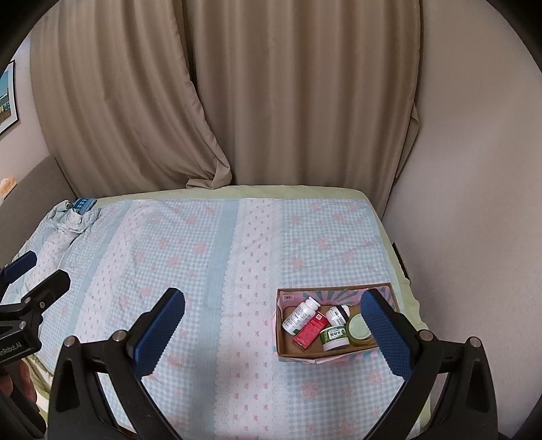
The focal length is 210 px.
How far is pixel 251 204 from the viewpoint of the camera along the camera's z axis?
34.58 inches

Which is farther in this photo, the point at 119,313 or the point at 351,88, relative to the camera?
the point at 351,88

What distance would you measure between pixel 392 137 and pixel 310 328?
2.900 ft

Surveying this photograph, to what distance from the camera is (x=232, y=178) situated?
1.04m

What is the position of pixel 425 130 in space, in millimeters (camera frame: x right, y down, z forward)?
(647, -425, 617)

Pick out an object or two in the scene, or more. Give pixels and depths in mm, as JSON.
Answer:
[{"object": "bedspread", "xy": [203, 257], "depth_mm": 700}, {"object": "white bottle", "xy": [300, 315], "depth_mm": 489}, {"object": "cardboard box", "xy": [298, 357], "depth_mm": 398}]

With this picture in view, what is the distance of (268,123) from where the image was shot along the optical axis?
0.84 meters

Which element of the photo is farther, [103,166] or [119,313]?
[103,166]

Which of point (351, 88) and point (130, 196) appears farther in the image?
point (130, 196)

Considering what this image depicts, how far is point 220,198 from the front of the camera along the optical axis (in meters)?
0.92

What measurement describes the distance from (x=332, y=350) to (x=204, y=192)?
0.87 m

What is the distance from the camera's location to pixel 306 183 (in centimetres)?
108.9

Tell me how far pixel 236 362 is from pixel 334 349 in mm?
253

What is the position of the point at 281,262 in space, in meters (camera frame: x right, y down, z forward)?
(0.034, 0.101, 0.680)

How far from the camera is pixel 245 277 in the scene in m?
0.65

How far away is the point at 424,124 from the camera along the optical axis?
1.993 feet

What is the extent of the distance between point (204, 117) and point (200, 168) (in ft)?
0.93

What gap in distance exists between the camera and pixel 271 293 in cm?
60.5
